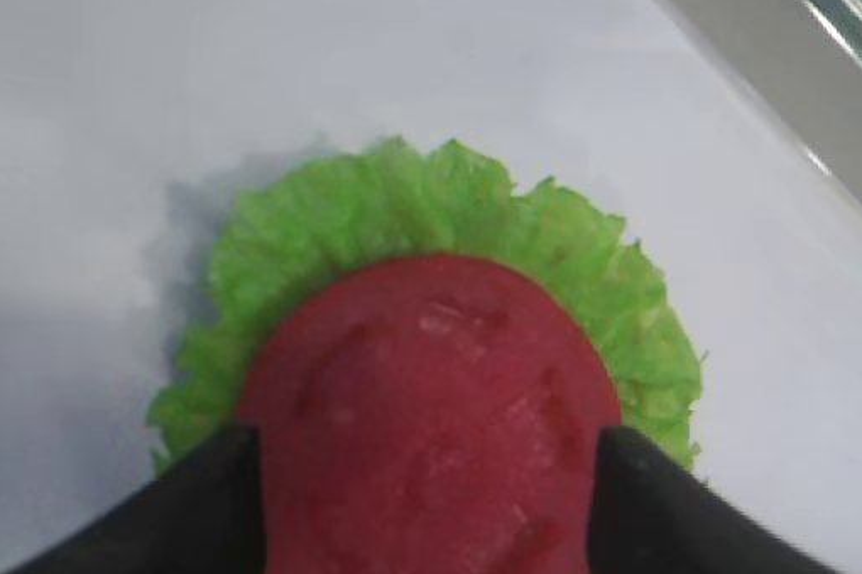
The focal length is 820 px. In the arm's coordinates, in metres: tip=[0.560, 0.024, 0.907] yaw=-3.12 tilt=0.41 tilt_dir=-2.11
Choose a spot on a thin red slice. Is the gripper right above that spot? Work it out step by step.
Thin red slice: at (426, 402)
Going straight down, the gripper lands at: (404, 460)
Error right in the picture ≈ 0.004 m
Error up in the picture ≈ 0.010 m
Picture right, in the arm's axes = (cos(yaw), sin(yaw)) = (cos(-3.12), sin(-3.12)) = (-1.000, -0.022)
Picture up, in the arm's axes = (-sin(yaw), cos(yaw)) = (0.022, -1.000)
Move = error right * picture right + error up * picture up = 0.004 * (-1.000, -0.022) + 0.010 * (0.022, -1.000) = (-0.004, -0.010) m
New position = tip + move = (0.560, 0.024) + (-0.004, -0.010) = (0.556, 0.014) m
Distance to move = sqrt((-0.004)^2 + (-0.010)^2) = 0.011 m
Lined up (within 0.02 m)? 0.011 < 0.02, so yes
